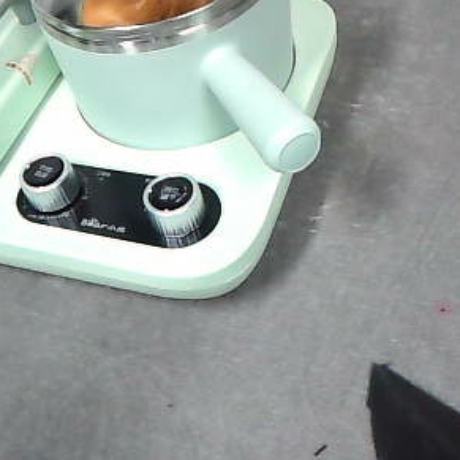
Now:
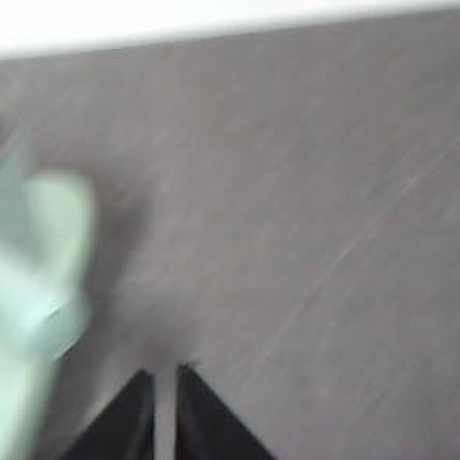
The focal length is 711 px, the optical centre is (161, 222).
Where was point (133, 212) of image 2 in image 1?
[377, 34]
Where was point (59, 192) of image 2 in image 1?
[310, 13]
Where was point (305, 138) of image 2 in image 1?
out of view
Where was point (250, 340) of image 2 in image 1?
out of view
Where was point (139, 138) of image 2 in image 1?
out of view
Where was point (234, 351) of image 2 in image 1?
out of view
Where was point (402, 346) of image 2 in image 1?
out of view
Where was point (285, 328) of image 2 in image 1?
out of view
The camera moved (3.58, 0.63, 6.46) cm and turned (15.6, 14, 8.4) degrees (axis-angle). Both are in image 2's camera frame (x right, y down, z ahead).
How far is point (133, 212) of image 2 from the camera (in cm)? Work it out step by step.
In image 1: (377, 34)
Lens distortion: small
Corrected for the turn = (377, 34) rotated by (-15.6, -14, -8.4) degrees = (179, 220)
Disparity in x = 179 - 133 = 46 px
Pixels from centre = 179 - 161 = 18 px
Depth = (focal length * move right - pixels from centre * move ahead) / disparity = (711 * 3.58 - 18 * 6.46) / 46 = (2545.38 - 116.28) / 46 = 2429.1 / 46 = 52.8 cm
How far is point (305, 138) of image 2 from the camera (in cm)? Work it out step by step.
In image 1: out of view, so can't triangulate
Estimated depth ~ 57.6 cm
